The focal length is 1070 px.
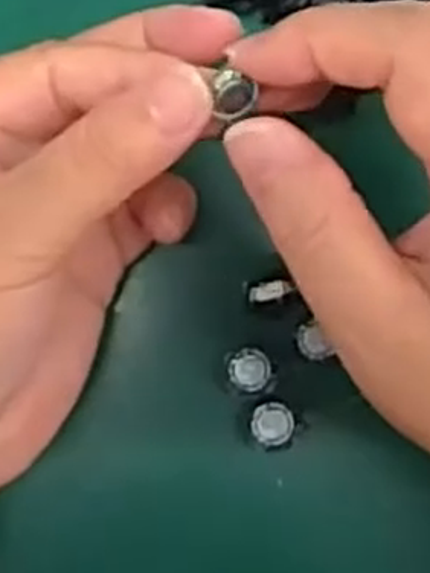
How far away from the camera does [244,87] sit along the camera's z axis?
232 mm

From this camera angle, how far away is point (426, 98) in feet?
0.67

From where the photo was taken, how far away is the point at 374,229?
0.726 ft

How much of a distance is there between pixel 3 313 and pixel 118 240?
64mm

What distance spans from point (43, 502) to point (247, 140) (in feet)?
0.52

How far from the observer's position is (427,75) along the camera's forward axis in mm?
203

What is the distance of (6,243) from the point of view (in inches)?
8.68

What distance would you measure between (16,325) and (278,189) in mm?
64

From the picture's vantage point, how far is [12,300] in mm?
227

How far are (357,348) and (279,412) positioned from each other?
0.300ft

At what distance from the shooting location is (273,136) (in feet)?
0.70

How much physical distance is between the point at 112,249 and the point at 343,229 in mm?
87

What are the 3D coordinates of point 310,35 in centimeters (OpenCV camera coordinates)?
(1.9, -5.0, 21.3)

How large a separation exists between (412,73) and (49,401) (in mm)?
119

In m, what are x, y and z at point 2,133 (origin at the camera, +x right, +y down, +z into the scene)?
(-0.048, -0.035, 0.243)

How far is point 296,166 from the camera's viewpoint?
0.21m

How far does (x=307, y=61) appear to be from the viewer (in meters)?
0.22

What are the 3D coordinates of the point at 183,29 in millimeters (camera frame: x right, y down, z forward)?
(-7, -61, 254)
